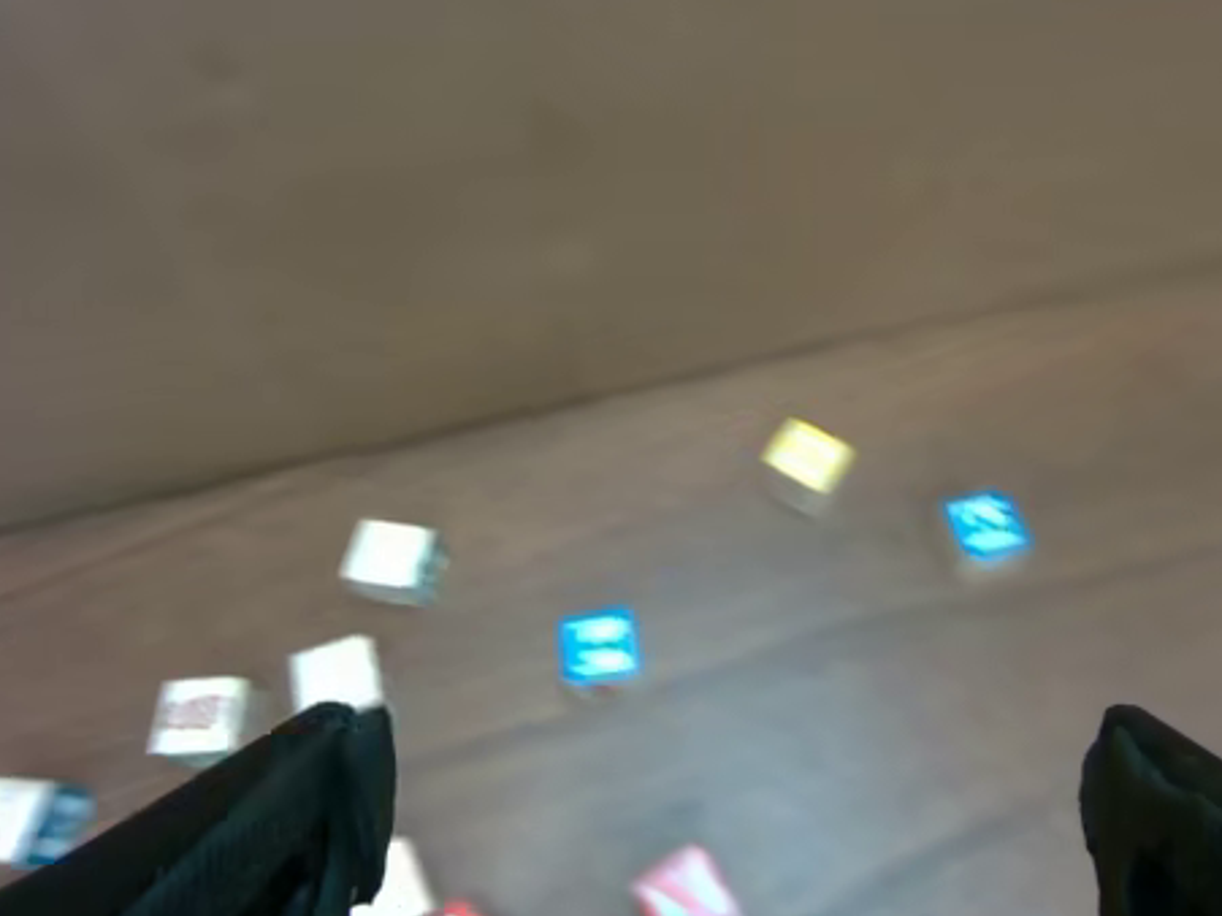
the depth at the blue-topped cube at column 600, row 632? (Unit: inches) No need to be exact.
15 inches.
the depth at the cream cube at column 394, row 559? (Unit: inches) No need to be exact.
16 inches.
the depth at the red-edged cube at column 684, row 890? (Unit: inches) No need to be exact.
13 inches.
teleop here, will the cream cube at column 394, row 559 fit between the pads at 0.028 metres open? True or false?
False.
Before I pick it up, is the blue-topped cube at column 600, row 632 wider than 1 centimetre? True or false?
True.
